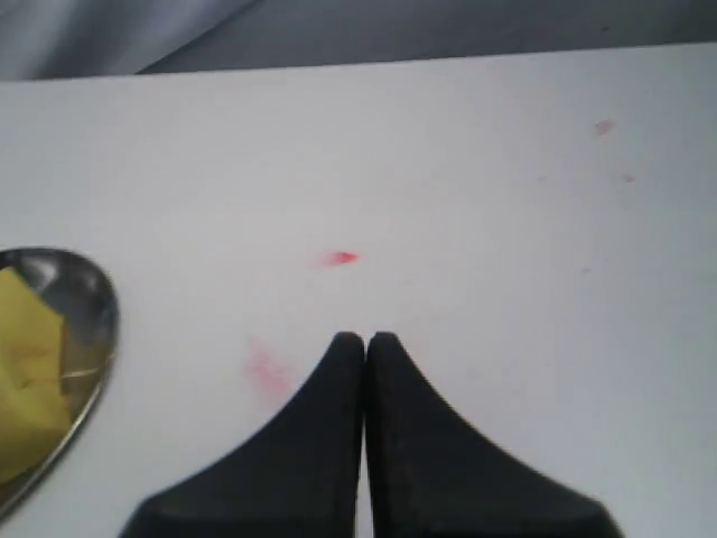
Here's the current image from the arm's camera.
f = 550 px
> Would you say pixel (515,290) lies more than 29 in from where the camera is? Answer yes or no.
No.
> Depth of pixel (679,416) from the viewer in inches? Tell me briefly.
Approximately 12.0 in.
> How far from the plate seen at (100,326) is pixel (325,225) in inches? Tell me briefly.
Estimated: 7.3 in.
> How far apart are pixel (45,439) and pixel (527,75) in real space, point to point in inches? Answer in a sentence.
They're about 20.5 in apart.
